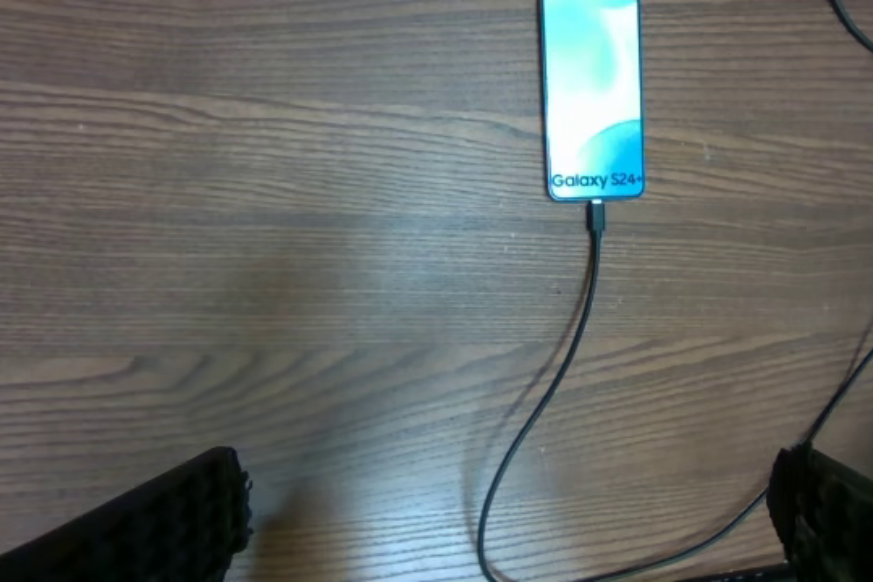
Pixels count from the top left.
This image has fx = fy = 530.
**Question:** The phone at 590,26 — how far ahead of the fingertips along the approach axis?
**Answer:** Around 34.6 centimetres to go.

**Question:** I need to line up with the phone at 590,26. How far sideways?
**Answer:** Maybe 6.6 centimetres to the right.

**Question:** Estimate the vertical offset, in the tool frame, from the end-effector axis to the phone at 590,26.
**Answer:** Move 7.8 centimetres up.

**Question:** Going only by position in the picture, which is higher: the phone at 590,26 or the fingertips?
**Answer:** In the picture, the phone at 590,26 appears higher than the fingertips.

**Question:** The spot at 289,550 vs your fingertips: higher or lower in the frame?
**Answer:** In the frame, the spot at 289,550 appears lower than the fingertips.

